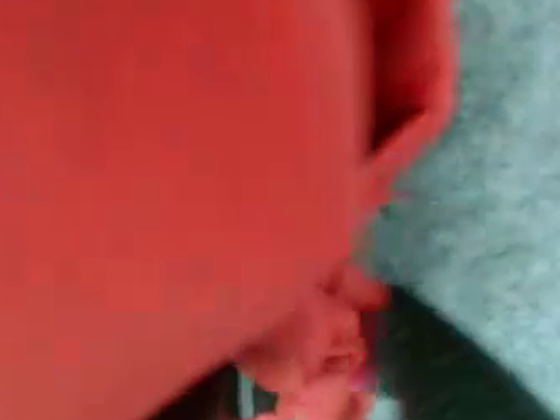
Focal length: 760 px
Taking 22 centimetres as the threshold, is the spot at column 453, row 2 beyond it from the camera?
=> no
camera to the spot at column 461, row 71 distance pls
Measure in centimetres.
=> 9.7 centimetres
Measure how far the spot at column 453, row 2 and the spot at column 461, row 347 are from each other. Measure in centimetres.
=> 5.3 centimetres
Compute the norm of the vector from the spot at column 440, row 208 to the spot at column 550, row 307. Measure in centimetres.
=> 3.0 centimetres
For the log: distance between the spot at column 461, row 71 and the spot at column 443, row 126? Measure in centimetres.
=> 0.8 centimetres
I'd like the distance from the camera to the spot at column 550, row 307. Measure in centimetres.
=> 12.4 centimetres
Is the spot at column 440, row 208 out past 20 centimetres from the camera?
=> no
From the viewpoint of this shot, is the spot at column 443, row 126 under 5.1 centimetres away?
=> no
